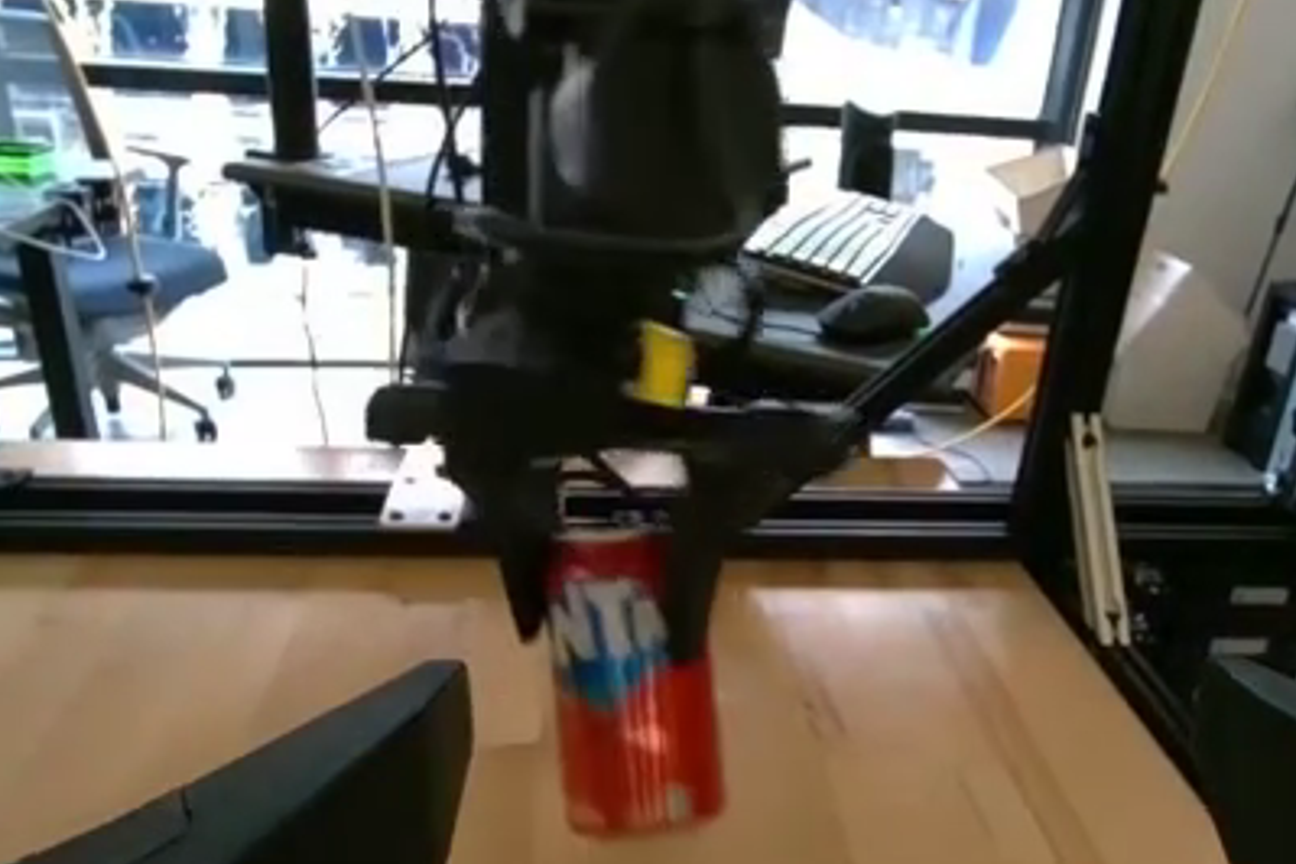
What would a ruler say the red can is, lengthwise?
11.5 cm

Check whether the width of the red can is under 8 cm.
yes

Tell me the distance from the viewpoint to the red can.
39.1 cm

